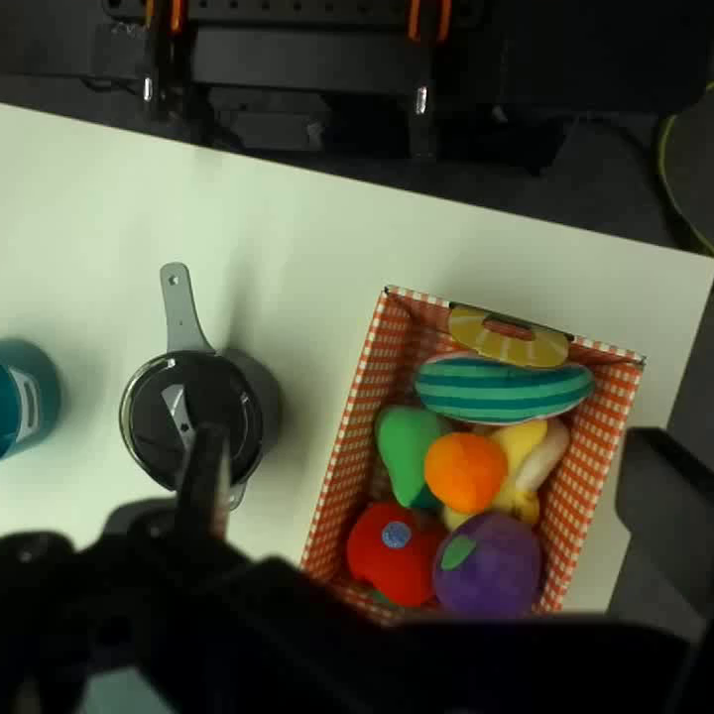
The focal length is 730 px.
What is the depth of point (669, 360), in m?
0.57
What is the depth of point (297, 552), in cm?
65.7
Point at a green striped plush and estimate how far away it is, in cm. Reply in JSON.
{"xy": [504, 388], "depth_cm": 47.9}
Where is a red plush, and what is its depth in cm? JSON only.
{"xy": [394, 555], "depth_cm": 55.2}
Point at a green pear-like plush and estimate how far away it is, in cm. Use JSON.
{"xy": [408, 451], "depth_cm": 54.8}
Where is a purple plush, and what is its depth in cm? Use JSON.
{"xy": [493, 572], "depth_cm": 49.1}
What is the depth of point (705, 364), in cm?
128.4
